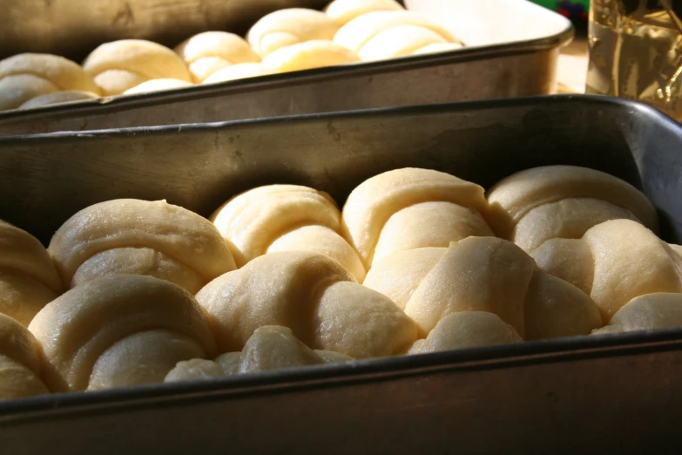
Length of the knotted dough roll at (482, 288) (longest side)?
3.0 in
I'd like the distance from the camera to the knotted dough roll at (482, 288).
13.5 in
